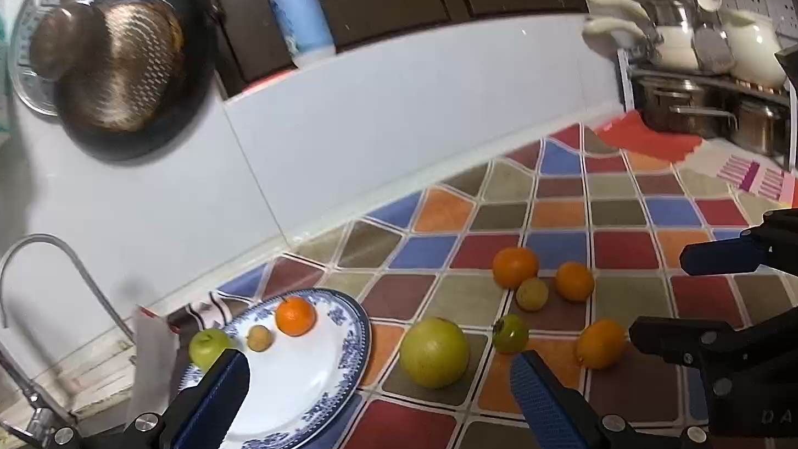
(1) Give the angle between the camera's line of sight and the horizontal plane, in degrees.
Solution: Roughly 25 deg
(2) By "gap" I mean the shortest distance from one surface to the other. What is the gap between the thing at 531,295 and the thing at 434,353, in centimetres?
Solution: Roughly 6.4 cm
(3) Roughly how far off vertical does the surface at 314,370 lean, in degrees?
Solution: Roughly 84 deg
